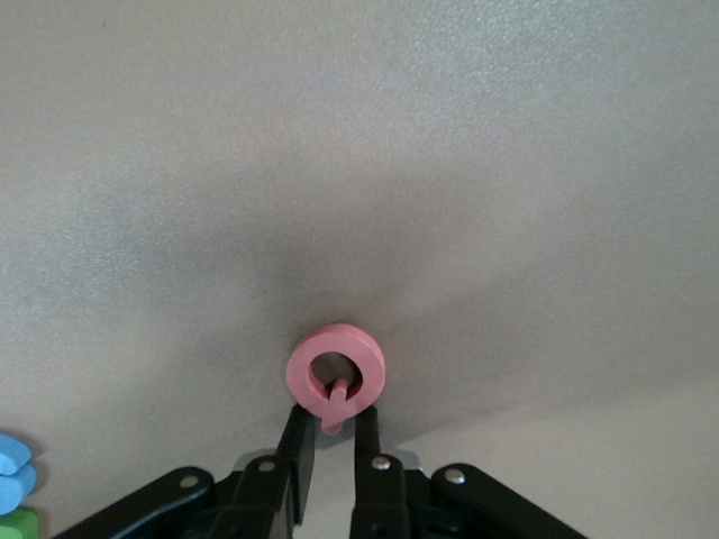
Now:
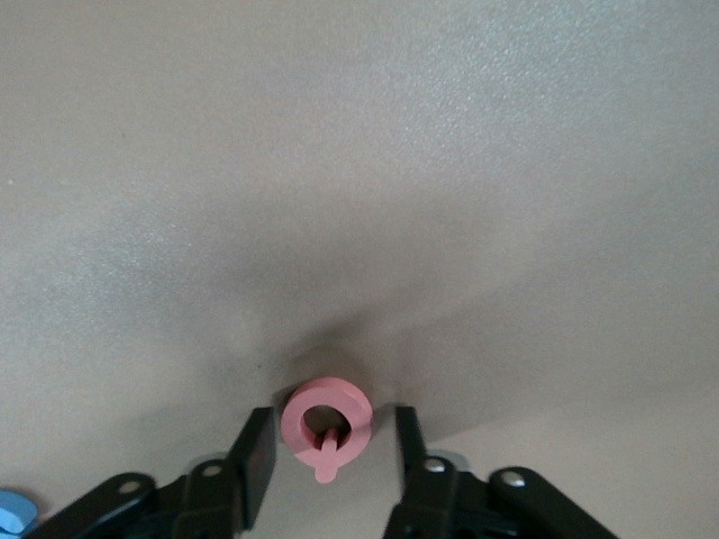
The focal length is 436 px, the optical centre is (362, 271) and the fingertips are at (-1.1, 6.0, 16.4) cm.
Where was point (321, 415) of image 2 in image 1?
[331, 362]
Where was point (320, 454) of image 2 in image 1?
[328, 404]
